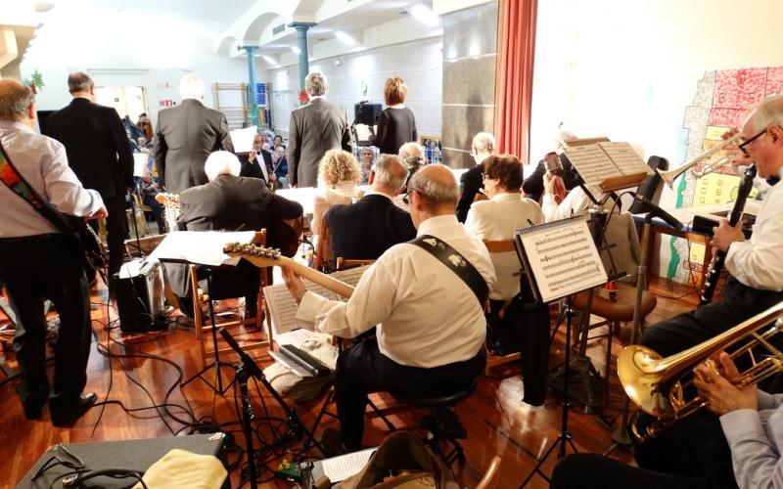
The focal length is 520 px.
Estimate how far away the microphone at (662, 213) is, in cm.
200.0
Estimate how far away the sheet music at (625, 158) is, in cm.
227.9
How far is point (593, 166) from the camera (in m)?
2.141
